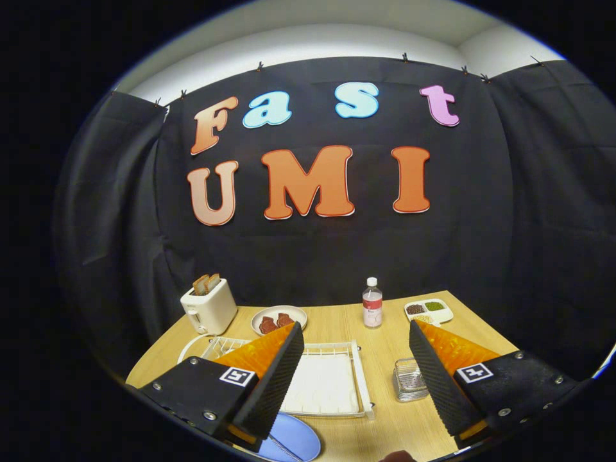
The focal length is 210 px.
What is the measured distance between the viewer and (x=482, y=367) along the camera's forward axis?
0.04m

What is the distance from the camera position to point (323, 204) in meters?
0.78

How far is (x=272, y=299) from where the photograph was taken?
2.856 feet

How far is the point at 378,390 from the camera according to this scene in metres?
0.31

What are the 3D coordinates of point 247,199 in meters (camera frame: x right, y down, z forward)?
(-0.249, -0.143, 0.822)

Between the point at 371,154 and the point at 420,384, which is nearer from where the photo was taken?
the point at 420,384

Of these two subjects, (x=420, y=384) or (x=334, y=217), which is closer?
(x=420, y=384)

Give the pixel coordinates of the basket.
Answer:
(409, 378)

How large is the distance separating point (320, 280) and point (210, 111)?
1.05m

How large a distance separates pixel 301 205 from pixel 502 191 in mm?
878

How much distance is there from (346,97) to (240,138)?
1.555 ft

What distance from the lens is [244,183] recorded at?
0.81m

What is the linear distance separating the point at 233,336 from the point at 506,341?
83.4cm

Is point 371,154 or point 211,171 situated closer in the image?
point 371,154

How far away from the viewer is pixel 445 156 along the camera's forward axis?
671 millimetres

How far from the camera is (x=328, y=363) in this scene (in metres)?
0.42

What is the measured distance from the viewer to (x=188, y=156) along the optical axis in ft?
2.75

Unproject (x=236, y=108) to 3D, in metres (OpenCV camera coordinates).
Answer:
(-0.369, -0.636, 0.773)
